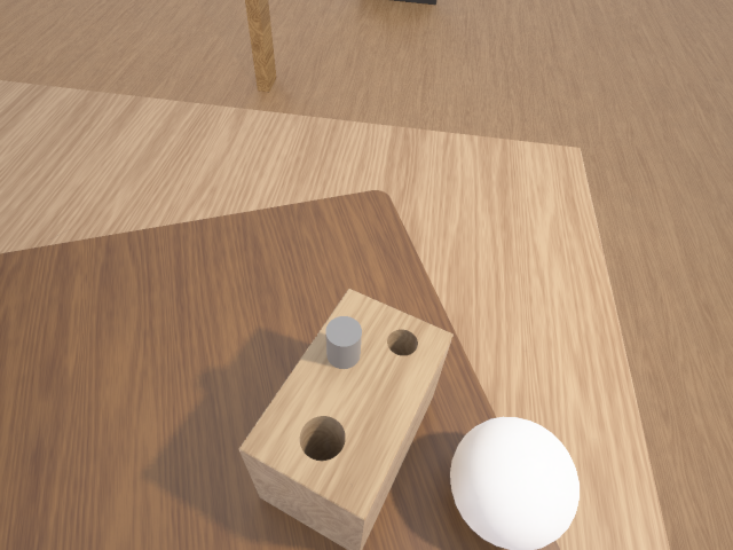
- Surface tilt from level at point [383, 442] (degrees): 0 deg
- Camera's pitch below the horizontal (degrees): 51 deg
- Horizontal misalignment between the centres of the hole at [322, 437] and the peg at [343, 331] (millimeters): 46 millimetres
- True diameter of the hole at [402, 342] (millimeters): 17 millimetres
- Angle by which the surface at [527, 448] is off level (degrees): 9 deg
